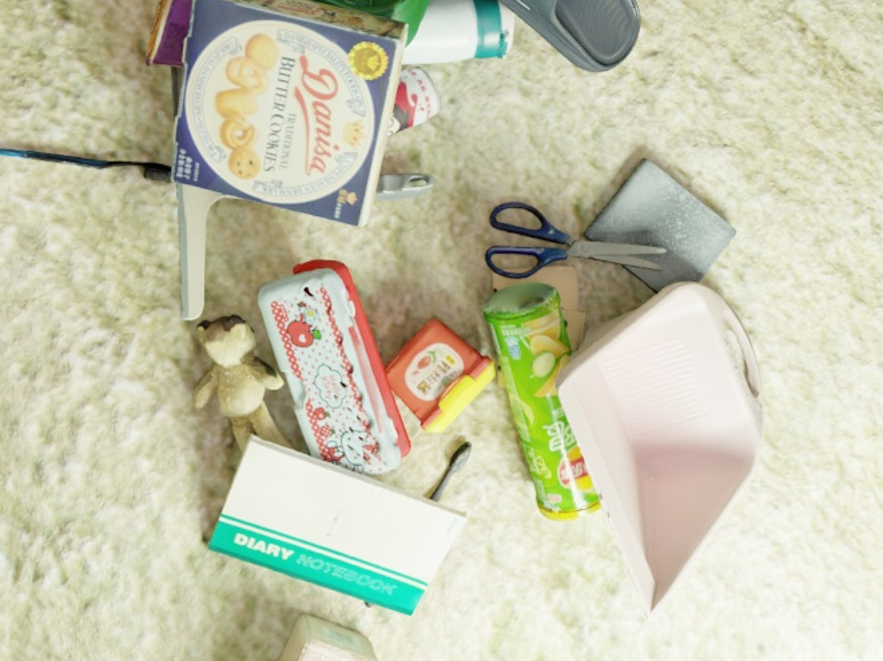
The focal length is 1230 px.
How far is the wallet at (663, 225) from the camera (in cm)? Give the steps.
Edge pixels: (614, 194), (707, 270)
Physical size across the view ~ 11.7 cm
Size in pixels = sqrt((707 - 614)**2 + (270 - 194)**2) = 120 px
Distance from the camera = focal length * physical size / size in pixels = 1230 * 11.7 / 120 = 119.9 cm
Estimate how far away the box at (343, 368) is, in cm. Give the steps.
Edge pixels: (300, 264), (375, 476)
Physical size across the view ~ 20.5 cm
Size in pixels = sqrt((375 - 300)**2 + (476 - 264)**2) = 225 px
Distance from the camera = focal length * physical size / size in pixels = 1230 * 20.5 / 225 = 112.1 cm
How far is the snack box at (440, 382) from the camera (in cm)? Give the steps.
Edge pixels: (491, 358), (423, 431)
Physical size across the view ~ 9.3 cm
Size in pixels = sqrt((491 - 423)**2 + (431 - 358)**2) = 100 px
Distance from the camera = focal length * physical size / size in pixels = 1230 * 9.3 / 100 = 114.4 cm
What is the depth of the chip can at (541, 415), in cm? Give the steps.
Edge pixels: (517, 282), (568, 518)
Physical size across the view ~ 22.4 cm
Size in pixels = sqrt((568 - 517)**2 + (518 - 282)**2) = 241 px
Distance from the camera = focal length * physical size / size in pixels = 1230 * 22.4 / 241 = 114.3 cm
